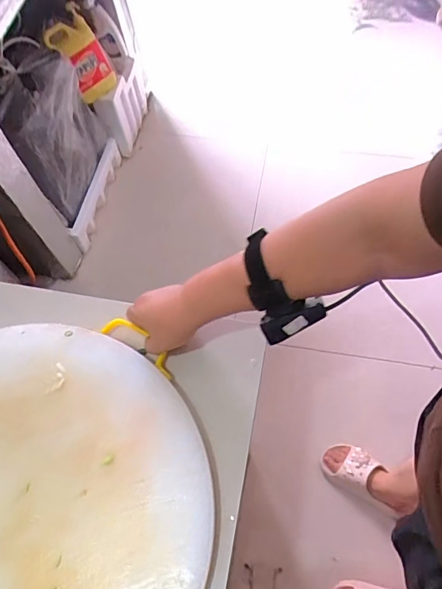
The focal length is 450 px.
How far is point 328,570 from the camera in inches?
43.37

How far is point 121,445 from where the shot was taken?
47.3 cm

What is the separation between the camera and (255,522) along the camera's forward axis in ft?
3.807

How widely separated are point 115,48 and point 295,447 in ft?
4.952

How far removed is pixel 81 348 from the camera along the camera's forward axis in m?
0.524

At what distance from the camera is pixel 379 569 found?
42.71 inches

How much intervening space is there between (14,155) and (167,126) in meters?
0.814

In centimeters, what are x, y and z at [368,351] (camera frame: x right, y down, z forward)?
(44.2, 17.1, 133.9)

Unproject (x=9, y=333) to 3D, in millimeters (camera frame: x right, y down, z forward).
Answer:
(-252, 46, 541)

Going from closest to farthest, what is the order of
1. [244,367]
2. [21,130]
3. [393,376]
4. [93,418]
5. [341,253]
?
[341,253], [93,418], [244,367], [21,130], [393,376]

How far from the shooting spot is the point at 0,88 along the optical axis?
1238 millimetres

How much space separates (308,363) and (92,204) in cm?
93.3

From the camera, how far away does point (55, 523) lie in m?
0.442

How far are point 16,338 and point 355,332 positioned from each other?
1027 mm

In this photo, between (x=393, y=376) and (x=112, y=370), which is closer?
(x=112, y=370)

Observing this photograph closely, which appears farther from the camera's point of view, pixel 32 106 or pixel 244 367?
pixel 32 106

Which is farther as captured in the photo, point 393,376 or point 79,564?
point 393,376

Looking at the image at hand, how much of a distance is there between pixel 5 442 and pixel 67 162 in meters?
1.070

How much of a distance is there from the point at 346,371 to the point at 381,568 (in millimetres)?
510

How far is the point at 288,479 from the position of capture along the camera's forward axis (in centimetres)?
123.7

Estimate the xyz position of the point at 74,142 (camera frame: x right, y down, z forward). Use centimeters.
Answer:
(-44.3, -46.0, 137.4)

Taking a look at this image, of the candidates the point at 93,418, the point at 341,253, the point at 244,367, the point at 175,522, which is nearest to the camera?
the point at 341,253

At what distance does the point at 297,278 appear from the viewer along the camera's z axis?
41.1 cm
